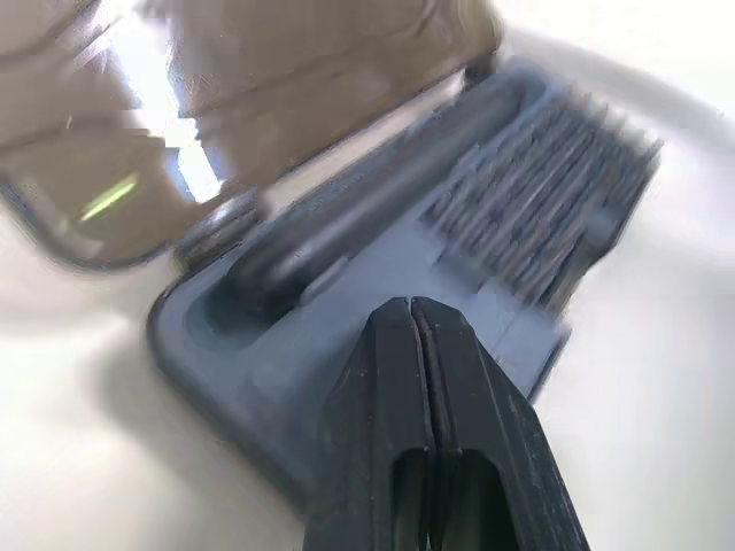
Find which of the surface at [241, 439] and the surface at [485, 175] lies farther from the camera.
=> The surface at [485, 175] lies farther out.
Distance of the surface at [445, 320] from the lens?
=> The depth is 8.0 cm.
In this image, is the surface at [203, 323] over 20 cm away from the camera? Answer yes or no.
=> no
what depth is the surface at [628, 209] at
=> The camera is 15.3 cm from the surface at [628, 209].
How far is the surface at [261, 416] from me, looking through this camera?
=> About 9.0 cm from the camera.
Checking: how far is the surface at [216, 464] from my camera right now?
=> Depth: 9.8 cm.
How far off is the surface at [445, 320] from the surface at [241, 439]?
=> It's about 4.8 cm.
